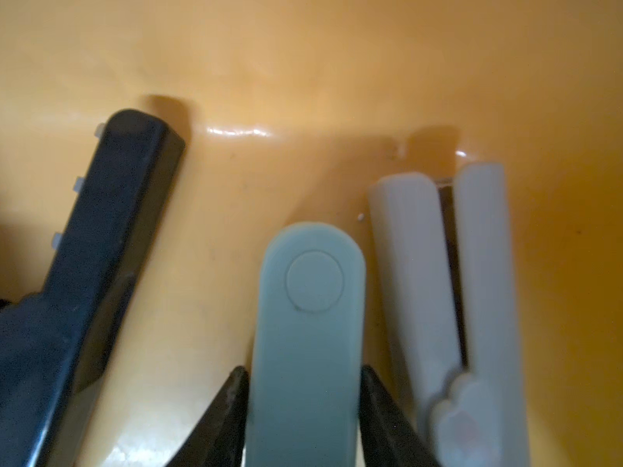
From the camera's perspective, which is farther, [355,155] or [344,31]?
[355,155]

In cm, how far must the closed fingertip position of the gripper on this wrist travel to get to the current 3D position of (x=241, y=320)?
3.1

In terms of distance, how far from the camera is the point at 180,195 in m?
0.098

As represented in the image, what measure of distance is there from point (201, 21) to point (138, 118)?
0.117 ft

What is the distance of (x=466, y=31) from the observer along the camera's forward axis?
6.2 cm

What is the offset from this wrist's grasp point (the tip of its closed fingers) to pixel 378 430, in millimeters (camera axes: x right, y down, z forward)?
(20, 0, -24)

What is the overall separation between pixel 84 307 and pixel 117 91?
0.211 feet

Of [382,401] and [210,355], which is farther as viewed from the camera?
[210,355]

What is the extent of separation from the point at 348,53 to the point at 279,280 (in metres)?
0.060

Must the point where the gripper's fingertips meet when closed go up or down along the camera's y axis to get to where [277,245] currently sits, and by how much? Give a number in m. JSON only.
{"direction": "up", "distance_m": 0.046}

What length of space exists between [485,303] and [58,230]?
0.487 ft

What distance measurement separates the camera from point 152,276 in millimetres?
97

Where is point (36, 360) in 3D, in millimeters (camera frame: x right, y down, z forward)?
(-79, 34, 73)

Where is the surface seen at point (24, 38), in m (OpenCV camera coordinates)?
(-0.076, -0.048, 0.066)

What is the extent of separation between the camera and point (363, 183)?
0.101m

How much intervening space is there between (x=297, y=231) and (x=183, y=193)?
5.2 centimetres

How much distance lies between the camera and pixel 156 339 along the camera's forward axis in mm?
98

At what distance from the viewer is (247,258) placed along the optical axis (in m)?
0.099

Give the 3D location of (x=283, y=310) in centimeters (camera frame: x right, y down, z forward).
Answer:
(-0.8, 2.0, 7.3)

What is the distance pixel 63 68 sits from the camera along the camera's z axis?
0.075 meters

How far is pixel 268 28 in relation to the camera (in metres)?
0.064

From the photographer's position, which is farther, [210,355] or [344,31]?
[210,355]

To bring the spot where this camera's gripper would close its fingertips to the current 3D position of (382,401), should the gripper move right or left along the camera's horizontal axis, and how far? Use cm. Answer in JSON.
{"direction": "right", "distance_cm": 2.3}

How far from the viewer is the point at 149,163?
8.0 centimetres
